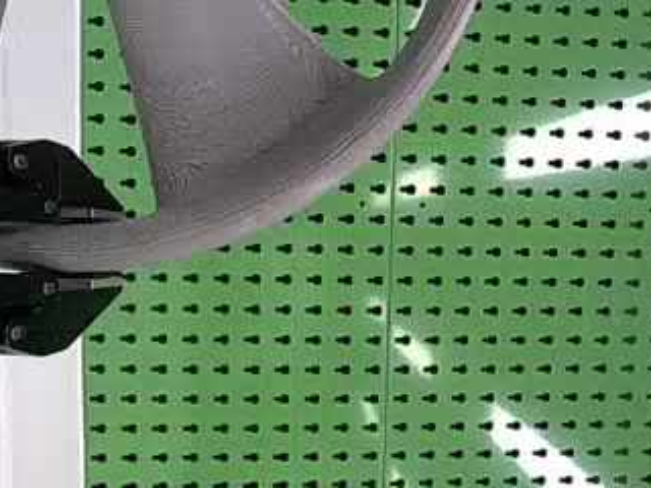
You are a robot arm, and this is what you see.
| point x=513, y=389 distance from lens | 771mm |
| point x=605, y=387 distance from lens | 790mm |
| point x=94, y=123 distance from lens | 668mm |
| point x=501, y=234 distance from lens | 753mm |
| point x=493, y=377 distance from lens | 765mm |
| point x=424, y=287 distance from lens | 743mm |
